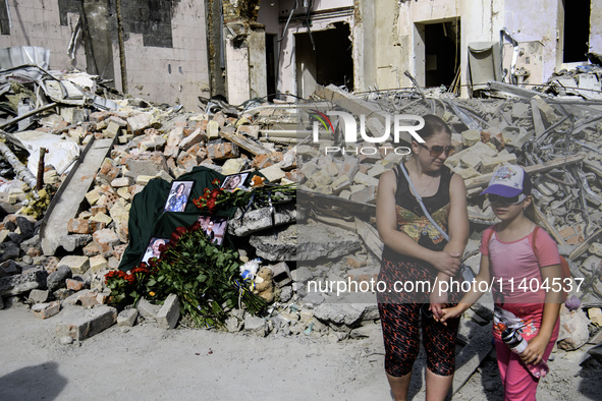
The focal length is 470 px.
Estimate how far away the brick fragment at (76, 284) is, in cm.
571.1
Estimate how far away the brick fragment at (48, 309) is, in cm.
529.3
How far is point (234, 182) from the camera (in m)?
6.051
